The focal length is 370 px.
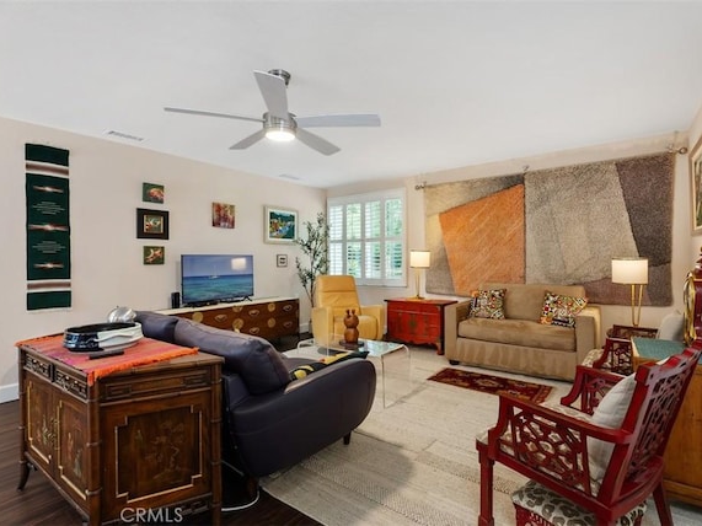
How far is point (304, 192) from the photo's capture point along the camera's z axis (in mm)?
6611

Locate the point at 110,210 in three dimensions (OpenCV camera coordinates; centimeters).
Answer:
(-265, -58, 426)

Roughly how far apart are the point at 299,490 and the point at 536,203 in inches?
166

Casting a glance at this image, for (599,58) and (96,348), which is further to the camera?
(599,58)

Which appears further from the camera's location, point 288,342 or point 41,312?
point 288,342

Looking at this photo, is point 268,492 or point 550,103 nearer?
point 268,492

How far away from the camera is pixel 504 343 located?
4074 millimetres

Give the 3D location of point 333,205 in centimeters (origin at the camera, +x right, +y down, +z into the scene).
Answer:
(-30, -104, 685)

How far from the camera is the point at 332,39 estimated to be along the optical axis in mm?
2236

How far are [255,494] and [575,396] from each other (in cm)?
180

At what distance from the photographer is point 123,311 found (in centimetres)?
222

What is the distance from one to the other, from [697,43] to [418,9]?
1787mm

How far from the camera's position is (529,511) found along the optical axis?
4.96ft

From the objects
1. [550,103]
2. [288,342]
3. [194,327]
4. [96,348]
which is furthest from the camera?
[288,342]

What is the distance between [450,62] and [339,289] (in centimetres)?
369

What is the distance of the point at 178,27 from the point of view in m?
2.15

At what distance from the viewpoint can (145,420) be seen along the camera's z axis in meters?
1.63

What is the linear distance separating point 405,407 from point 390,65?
2679 millimetres

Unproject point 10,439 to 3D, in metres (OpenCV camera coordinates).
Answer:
(-2.45, 1.27, 2.81)

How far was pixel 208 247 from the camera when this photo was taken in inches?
206

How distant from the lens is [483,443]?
65.6 inches

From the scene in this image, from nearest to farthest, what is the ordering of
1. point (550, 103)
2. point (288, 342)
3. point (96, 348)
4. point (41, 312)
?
point (96, 348) → point (550, 103) → point (41, 312) → point (288, 342)

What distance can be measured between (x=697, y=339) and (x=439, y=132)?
110 inches
